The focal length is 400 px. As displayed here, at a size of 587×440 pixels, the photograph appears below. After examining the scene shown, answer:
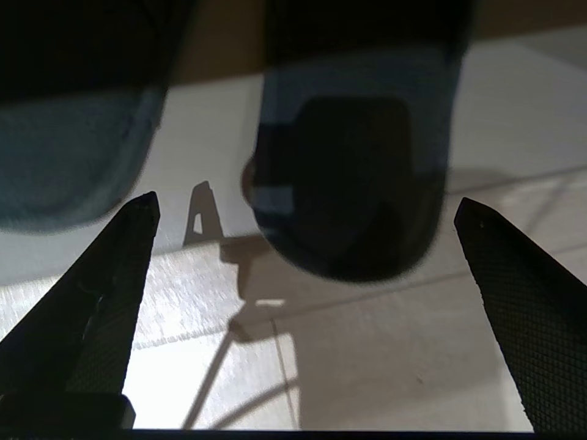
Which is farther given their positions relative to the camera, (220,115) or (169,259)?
(169,259)

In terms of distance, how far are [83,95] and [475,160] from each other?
0.614ft

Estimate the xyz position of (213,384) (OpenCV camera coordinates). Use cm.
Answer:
(-5.0, 10.3, 24.1)

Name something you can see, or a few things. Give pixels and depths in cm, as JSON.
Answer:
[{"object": "slippers", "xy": [40, 153], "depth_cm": 16.7}]

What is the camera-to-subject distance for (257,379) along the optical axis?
246mm

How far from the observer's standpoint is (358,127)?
0.189 metres

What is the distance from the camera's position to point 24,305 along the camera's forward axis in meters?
0.223

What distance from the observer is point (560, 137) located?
0.673ft

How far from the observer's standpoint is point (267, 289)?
0.826 ft

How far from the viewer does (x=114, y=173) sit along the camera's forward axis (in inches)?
6.70

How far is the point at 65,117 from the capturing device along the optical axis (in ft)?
0.553

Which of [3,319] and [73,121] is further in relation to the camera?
[3,319]

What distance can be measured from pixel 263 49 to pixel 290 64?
0.014 metres

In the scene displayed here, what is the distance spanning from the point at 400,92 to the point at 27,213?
0.179 metres

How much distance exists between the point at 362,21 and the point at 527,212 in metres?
0.190

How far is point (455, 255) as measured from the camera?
27.5cm

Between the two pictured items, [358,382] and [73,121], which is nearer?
[73,121]

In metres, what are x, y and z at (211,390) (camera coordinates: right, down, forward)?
(-0.051, 0.106, 0.241)
